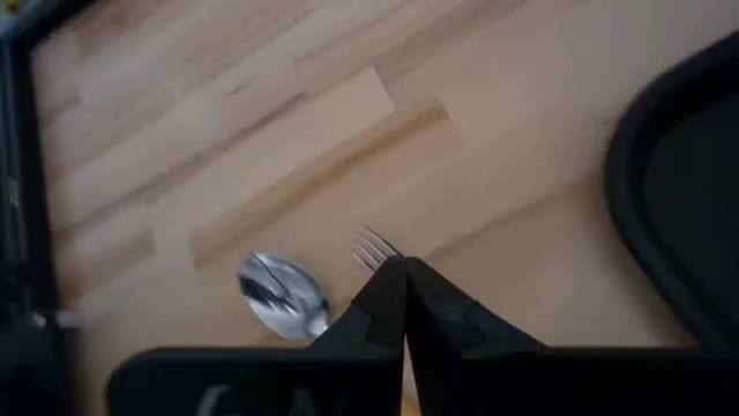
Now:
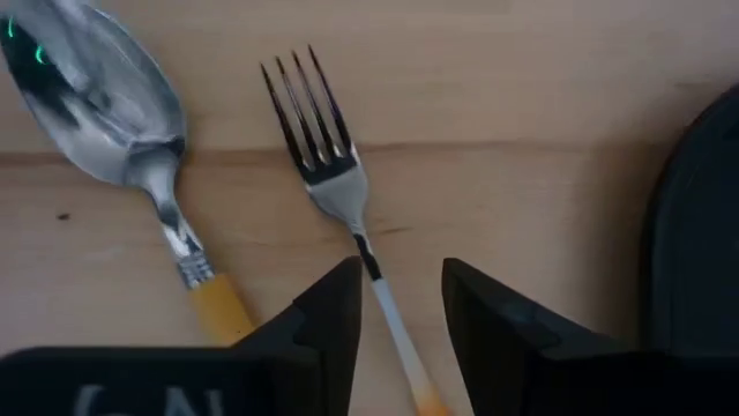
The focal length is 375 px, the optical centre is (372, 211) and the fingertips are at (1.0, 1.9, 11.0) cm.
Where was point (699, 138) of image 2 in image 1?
[619, 151]
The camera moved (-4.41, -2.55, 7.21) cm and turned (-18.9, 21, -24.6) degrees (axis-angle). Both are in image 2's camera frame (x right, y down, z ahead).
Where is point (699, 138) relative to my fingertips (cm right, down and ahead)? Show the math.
Same point in image 1: (619, 151)
Lens distortion: small
Corrected for the turn = (619, 151) rotated by (18.9, -21, 24.6) degrees = (492, 112)
Disparity in x = 492 - 699 = -207 px
Pixels from centre = 492 - 372 = 120 px
Depth = (focal length * move right - pixels from centre * move ahead) / disparity = (375 * (-4.41) - 120 * 7.21) / (-207) = (-1653.75 - 865.2) / (-207) = -2518.95 / (-207) = 12.2 cm
Right of the camera: about 10.8 cm
Down from the camera: about -2.4 cm
Offset = (right, down, depth) - fingertips = (10.8, -2.4, 12.2) - (1.0, 1.9, 11.0) = (9.8, -4.3, 1.2) cm
Between the fingers? no
